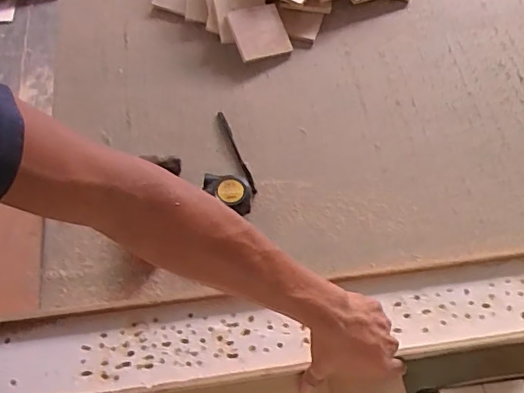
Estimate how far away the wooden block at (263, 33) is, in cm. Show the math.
Opposite edges: (233, 38), (283, 26)
True span across the view ≈ 8.7 cm
Span in the image = √((283 - 233)² + (38 - 26)²) = 51 px
Focal length ≈ 520 px
Distance from the camera = focal length · true span / span in the image = 520 · 8.7 / 51 = 88.7 cm
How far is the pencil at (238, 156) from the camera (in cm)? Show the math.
Opposite edges: (217, 112), (257, 193)
True span across the view ≈ 13.6 cm
Span in the image = √((257 - 217)² + (193 - 112)²) = 90 px
Distance from the camera = focal length · true span / span in the image = 520 · 13.6 / 90 = 78.6 cm
